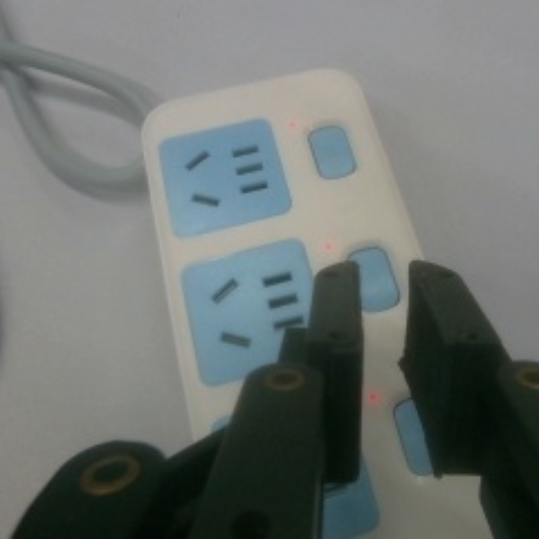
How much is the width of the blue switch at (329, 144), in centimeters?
1.1 centimeters

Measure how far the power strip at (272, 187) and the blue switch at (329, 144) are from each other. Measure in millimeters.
22 millimeters

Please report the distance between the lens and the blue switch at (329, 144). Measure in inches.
5.8 inches

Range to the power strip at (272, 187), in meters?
0.142 meters

